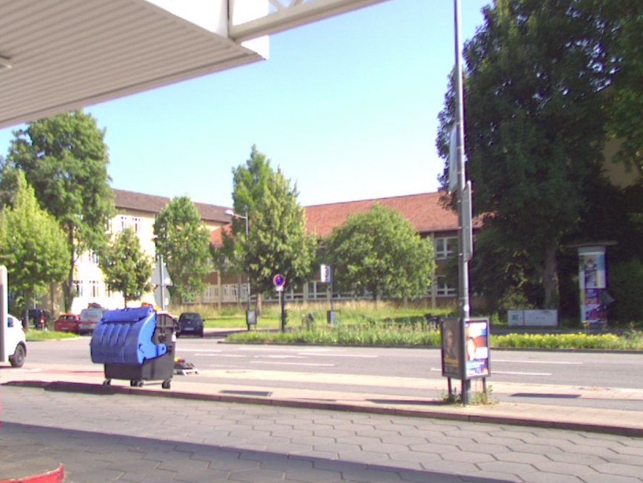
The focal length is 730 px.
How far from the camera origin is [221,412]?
1044 cm

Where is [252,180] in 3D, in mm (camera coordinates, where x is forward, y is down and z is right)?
(62606, -5104, -5978)

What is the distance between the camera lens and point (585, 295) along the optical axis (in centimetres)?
3976

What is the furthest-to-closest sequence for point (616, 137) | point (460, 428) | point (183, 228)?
point (183, 228), point (616, 137), point (460, 428)

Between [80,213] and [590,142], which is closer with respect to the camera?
[590,142]

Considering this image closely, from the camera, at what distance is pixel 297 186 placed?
40.2m

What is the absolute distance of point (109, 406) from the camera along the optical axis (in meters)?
11.3

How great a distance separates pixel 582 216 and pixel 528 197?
1081 cm

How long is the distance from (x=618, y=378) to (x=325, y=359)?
30.5ft

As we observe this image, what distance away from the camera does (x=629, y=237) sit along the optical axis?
46.0 m

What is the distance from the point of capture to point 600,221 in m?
46.7

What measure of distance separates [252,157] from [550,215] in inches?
1192

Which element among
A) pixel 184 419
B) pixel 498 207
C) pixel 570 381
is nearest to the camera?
pixel 184 419

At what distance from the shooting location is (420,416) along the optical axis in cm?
980

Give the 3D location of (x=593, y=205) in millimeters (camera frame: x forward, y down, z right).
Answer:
(46803, -1941, 15930)

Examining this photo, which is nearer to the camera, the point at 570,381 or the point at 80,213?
the point at 570,381

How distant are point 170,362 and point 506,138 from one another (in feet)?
94.2

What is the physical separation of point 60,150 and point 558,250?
48.4m

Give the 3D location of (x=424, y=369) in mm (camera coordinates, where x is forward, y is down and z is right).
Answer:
(20983, 3513, 2834)

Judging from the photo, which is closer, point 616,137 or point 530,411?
point 530,411

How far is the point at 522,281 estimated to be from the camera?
46.1 m

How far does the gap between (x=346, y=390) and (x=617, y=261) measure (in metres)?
35.8

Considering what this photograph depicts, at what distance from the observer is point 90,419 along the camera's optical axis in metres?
9.85
